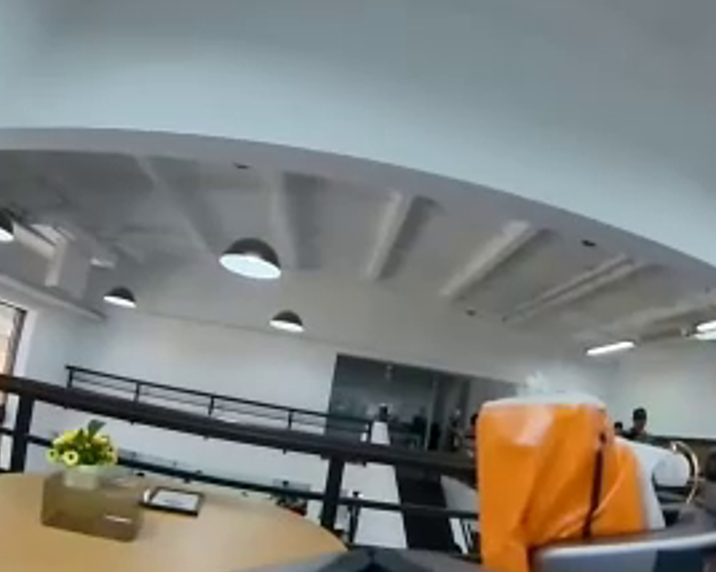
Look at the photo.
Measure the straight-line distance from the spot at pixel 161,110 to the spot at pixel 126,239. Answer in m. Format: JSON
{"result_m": 4.938}
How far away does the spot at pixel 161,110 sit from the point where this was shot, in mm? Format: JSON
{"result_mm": 1656}
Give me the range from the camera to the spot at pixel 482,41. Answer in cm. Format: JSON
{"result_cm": 191.7}
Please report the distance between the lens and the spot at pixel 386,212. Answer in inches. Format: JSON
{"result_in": 197.8}
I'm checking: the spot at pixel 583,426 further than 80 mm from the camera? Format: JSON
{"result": true}
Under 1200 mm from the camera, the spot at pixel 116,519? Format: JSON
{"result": true}
